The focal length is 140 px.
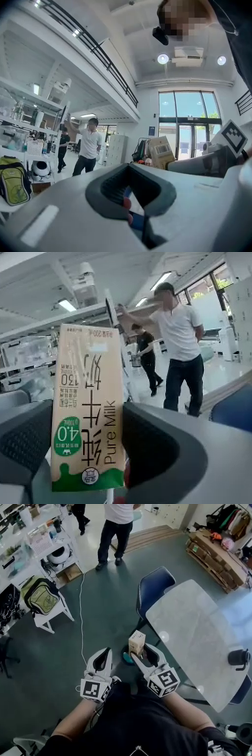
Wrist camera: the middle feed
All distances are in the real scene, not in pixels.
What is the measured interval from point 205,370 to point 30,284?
13.907 ft

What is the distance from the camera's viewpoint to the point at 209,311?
4.160 m

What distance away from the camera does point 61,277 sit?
5.626 ft

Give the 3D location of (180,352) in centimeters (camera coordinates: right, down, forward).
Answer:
(54.1, -22.7, 140.3)

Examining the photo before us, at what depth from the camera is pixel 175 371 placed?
5.076 feet

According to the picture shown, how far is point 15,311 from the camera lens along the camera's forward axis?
261.5cm

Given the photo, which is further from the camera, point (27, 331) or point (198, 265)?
point (198, 265)

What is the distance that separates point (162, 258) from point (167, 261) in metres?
0.725

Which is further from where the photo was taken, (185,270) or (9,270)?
(185,270)

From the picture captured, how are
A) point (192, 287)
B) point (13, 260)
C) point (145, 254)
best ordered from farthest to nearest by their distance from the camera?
point (192, 287) → point (145, 254) → point (13, 260)

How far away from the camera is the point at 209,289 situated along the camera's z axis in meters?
3.679

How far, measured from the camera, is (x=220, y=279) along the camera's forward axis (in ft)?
10.177

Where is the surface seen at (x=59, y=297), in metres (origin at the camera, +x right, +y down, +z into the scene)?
(-1.584, -1.890, 2.794)

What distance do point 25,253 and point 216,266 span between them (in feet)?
14.362

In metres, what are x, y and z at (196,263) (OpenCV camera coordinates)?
(2.250, -3.018, 3.184)

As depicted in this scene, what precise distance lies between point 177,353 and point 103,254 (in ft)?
6.297

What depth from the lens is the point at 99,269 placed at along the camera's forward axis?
2133 millimetres

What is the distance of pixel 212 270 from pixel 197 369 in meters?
3.647

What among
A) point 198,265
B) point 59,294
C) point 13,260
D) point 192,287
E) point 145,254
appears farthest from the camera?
point 192,287

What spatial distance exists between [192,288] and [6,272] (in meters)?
5.457

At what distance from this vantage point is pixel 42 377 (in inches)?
56.13

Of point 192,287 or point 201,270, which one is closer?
point 201,270

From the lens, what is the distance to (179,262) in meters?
2.831
